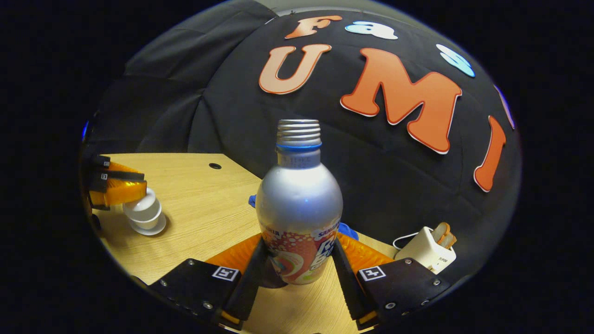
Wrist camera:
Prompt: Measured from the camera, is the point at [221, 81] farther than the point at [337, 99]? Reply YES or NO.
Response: YES

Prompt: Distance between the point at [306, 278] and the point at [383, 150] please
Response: Approximately 397 mm.

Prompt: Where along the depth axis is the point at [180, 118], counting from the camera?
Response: About 542 mm.

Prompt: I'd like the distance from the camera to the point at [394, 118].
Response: 330 mm or so.

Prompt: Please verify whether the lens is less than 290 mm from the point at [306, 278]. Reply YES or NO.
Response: YES

